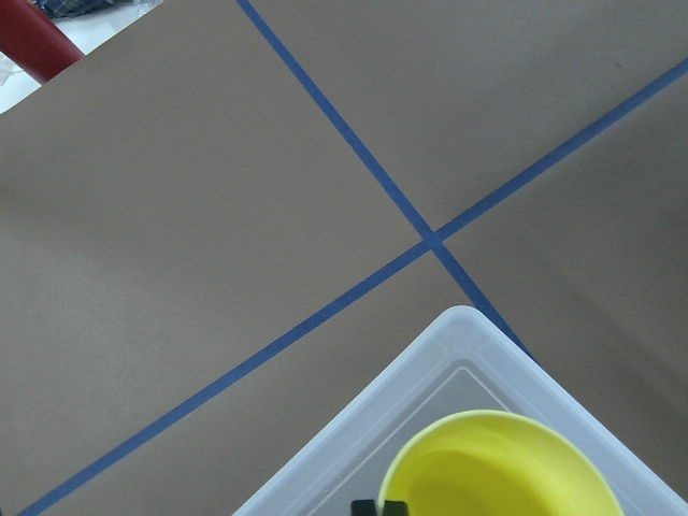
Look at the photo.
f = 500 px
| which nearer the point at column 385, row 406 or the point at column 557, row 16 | the point at column 385, row 406 |
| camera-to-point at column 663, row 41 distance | 40 centimeters |
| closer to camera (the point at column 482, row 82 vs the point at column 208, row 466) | the point at column 208, row 466 |
